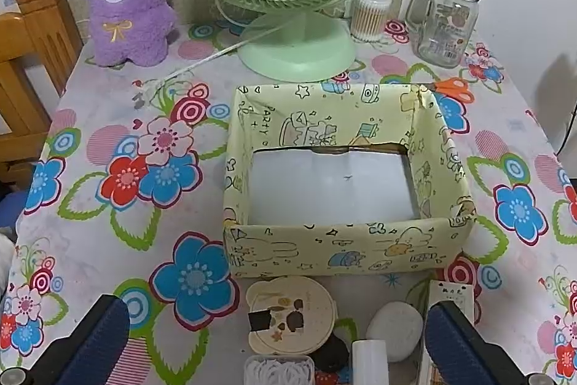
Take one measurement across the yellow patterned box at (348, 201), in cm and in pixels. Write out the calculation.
Real size ≈ 17.5 cm
Opposite edges: (347, 90), (350, 273)
Apparent size = √((350 − 347)² + (273 − 90)²) = 183 px
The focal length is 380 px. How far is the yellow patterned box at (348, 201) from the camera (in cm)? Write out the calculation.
Depth = focal length × real size / apparent size = 380 × 17.5 / 183 = 36.3 cm
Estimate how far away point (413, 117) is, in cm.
37.7
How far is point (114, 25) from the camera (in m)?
0.46
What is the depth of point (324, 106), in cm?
36.6
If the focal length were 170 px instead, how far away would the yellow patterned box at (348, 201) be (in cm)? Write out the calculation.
Depth = focal length × real size / apparent size = 170 × 17.5 / 183 = 16.3 cm
